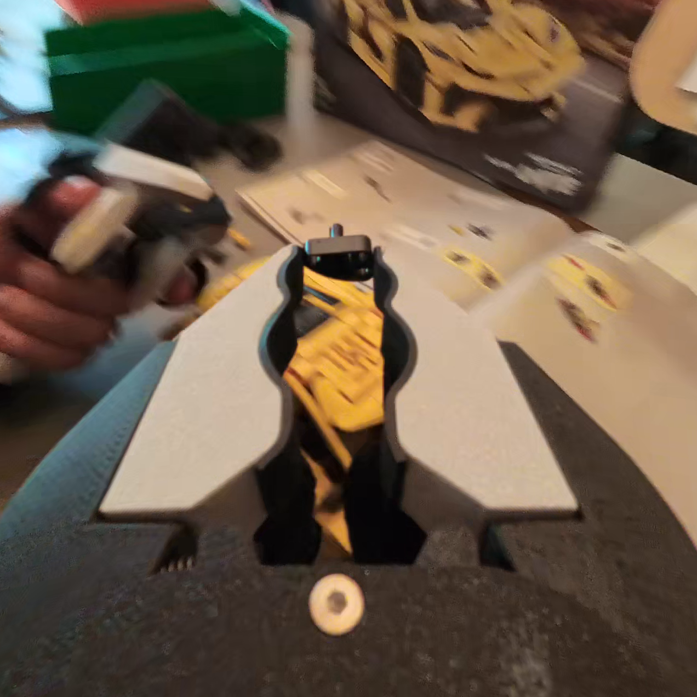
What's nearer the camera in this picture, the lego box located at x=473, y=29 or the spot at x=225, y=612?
The spot at x=225, y=612

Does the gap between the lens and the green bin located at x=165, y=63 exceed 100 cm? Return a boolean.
False

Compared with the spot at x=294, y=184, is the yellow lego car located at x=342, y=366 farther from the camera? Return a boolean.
False

